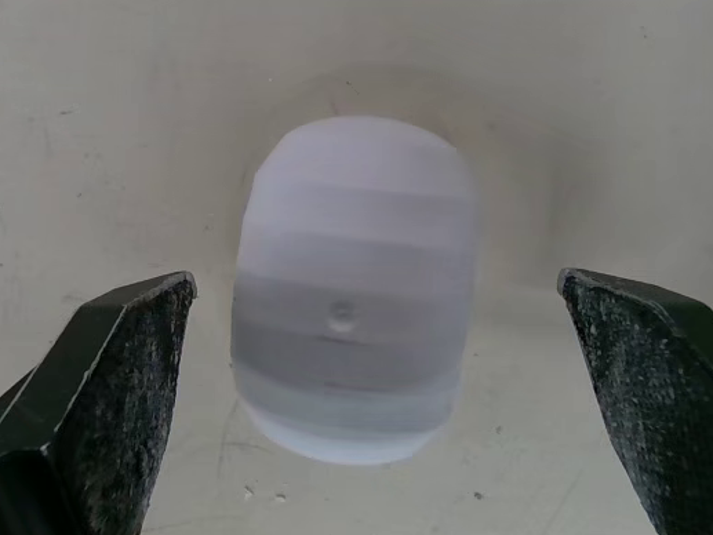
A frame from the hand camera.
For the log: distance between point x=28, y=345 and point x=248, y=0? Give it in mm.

Approximately 90 millimetres

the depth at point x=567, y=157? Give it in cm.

Approximately 10.8 centimetres

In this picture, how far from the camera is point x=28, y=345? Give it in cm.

Approximately 11.7 centimetres

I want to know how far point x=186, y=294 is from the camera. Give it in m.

Approximately 0.098 metres

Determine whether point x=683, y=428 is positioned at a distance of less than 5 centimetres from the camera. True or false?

False

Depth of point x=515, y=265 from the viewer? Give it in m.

Approximately 0.106 metres

